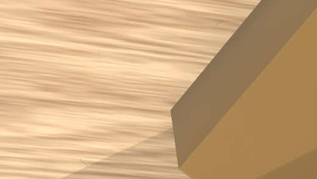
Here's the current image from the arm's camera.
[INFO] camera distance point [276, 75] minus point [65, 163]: -3.2 in
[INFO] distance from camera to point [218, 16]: 6.1 in
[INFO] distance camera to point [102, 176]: 6.6 in
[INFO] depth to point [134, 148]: 6.5 in
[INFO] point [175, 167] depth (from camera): 6.6 in
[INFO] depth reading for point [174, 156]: 6.6 in
